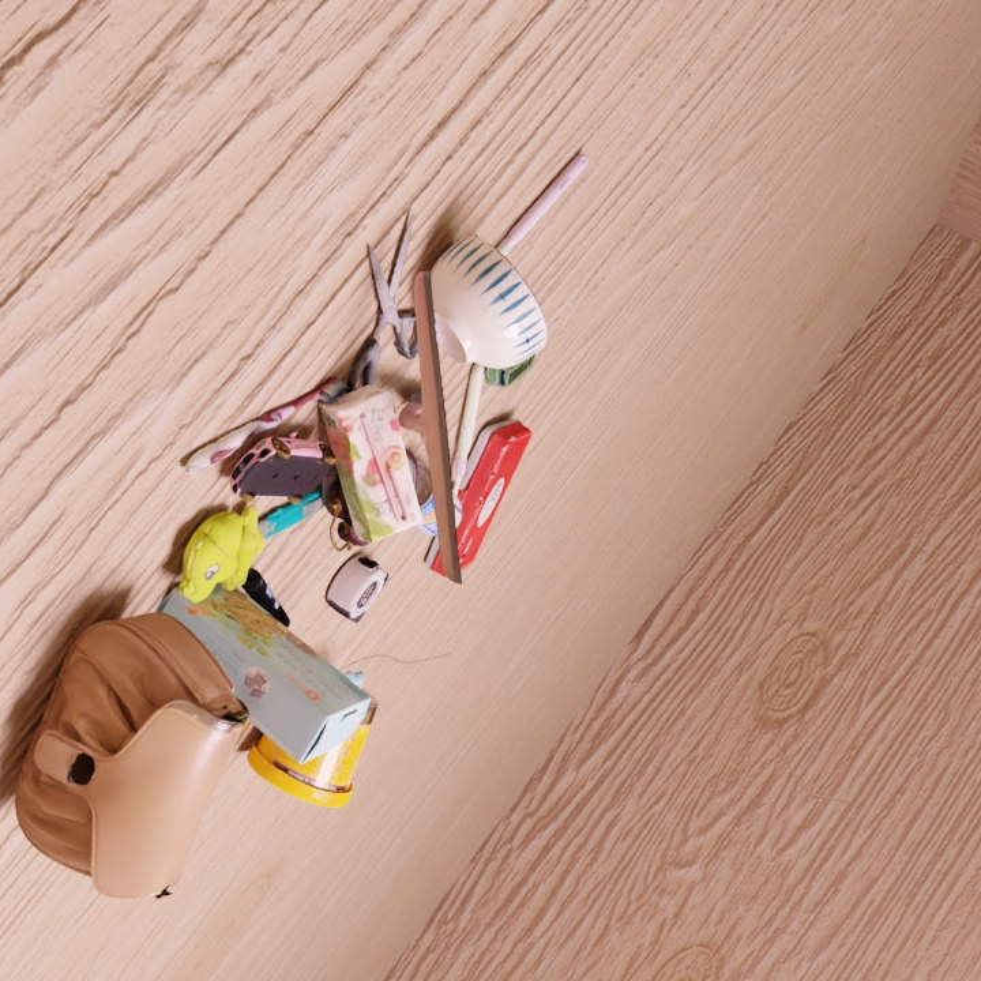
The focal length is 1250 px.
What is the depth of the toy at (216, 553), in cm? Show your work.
Edge pixels: (254, 507), (188, 601)
Physical size across the line of sight ≈ 9.2 cm
Size in pixels = √((254 − 188)² + (601 − 507)²) = 115 px
Depth = focal length × physical size ÷ size in pixels = 1250 × 9.2 ÷ 115 = 100.0 cm
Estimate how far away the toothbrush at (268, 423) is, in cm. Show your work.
Edge pixels: (183, 469), (340, 379)
Physical size across the line of sight ≈ 14.0 cm
Size in pixels = √((340 − 183)² + (469 − 379)²) = 181 px
Depth = focal length × physical size ÷ size in pixels = 1250 × 14.0 ÷ 181 = 96.7 cm
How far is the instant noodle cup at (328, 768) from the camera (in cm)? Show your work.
Edge pixels: (248, 753), (362, 753)
Physical size across the line of sight ≈ 12.2 cm
Size in pixels = 362 − 248 = 114 px
Depth = focal length × physical size ÷ size in pixels = 1250 × 12.2 ÷ 114 = 133.8 cm
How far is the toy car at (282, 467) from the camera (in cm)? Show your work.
Edge pixels: (230, 471), (335, 471)
Physical size across the line of sight ≈ 8.3 cm
Size in pixels = 335 − 230 = 105 px
Depth = focal length × physical size ÷ size in pixels = 1250 × 8.3 ÷ 105 = 98.8 cm
